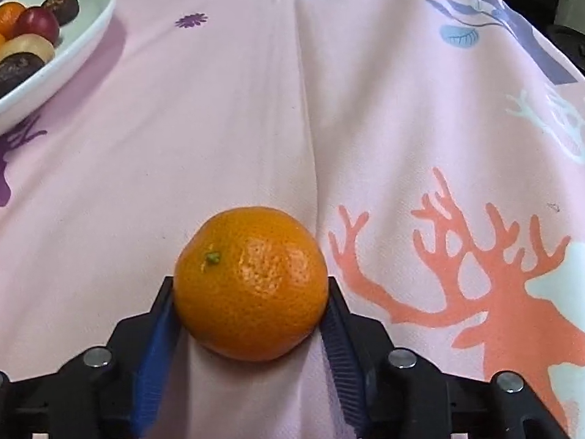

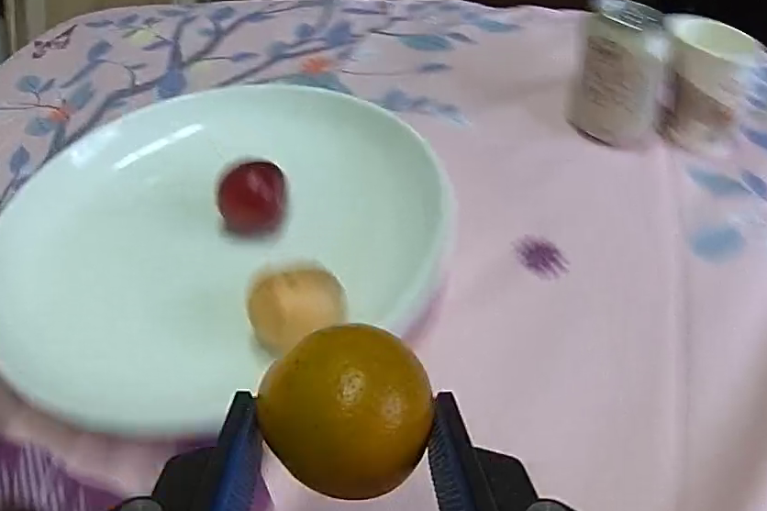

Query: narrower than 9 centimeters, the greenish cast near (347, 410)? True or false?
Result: true
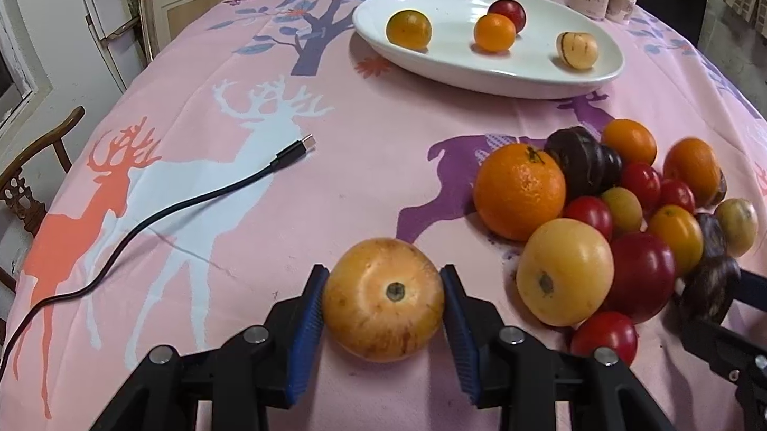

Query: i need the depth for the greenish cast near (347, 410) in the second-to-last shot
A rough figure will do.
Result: 10 centimeters.
